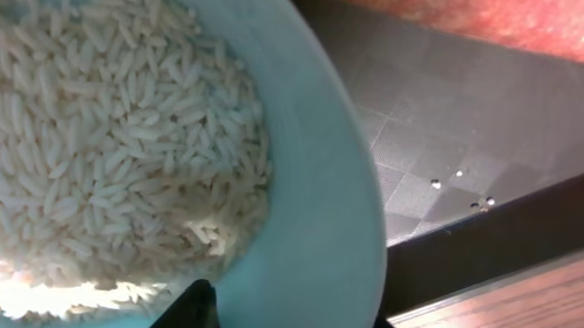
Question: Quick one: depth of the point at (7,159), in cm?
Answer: 8 cm

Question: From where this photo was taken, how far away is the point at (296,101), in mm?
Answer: 69 mm

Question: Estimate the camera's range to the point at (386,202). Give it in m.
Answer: 0.11 m

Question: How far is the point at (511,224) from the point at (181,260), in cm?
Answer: 10 cm

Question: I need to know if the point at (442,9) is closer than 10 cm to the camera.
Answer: yep

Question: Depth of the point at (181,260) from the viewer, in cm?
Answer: 9 cm

